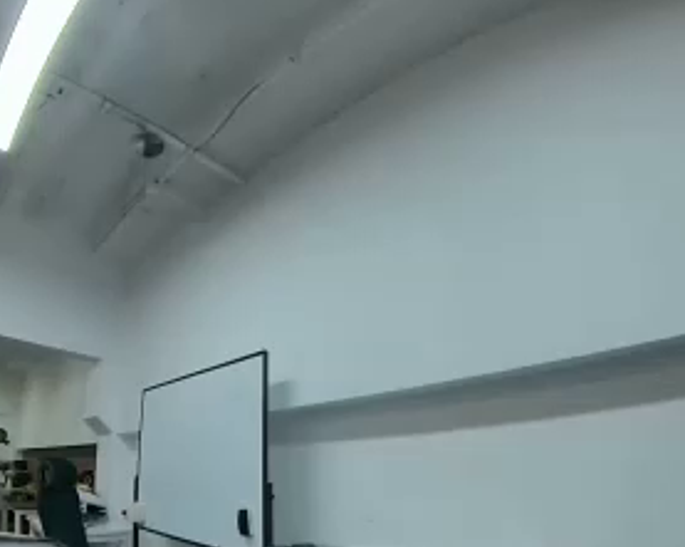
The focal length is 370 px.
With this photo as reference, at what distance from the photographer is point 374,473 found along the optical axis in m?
1.331

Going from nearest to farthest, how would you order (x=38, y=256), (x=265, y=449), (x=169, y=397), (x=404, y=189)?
1. (x=265, y=449)
2. (x=404, y=189)
3. (x=169, y=397)
4. (x=38, y=256)

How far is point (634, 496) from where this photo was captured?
82.0 cm

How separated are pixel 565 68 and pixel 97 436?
12.634 ft

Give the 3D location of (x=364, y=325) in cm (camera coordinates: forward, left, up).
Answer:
(148.3, -9.0, -20.4)

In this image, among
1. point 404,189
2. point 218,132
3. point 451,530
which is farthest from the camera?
point 218,132

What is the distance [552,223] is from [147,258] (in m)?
3.107

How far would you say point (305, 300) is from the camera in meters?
1.741

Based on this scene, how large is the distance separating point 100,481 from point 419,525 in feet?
8.682

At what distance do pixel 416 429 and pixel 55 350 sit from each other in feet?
9.516

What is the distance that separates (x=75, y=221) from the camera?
2844 mm

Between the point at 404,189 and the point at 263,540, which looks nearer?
the point at 263,540

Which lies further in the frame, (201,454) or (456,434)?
(201,454)

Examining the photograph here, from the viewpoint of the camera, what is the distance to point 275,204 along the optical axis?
2.184 meters

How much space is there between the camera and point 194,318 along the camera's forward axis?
228.5 centimetres

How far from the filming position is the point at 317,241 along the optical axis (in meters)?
1.845

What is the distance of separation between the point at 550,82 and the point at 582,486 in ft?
4.824

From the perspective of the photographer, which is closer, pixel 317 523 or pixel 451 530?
pixel 451 530

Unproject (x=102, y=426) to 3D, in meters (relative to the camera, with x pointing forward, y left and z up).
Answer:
(2.531, 1.997, -1.187)

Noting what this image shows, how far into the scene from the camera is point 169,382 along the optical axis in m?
1.948

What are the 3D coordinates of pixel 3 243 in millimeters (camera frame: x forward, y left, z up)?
(2370, 2659, 397)

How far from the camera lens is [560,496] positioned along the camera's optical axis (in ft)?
3.085

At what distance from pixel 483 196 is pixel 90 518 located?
3.089 m
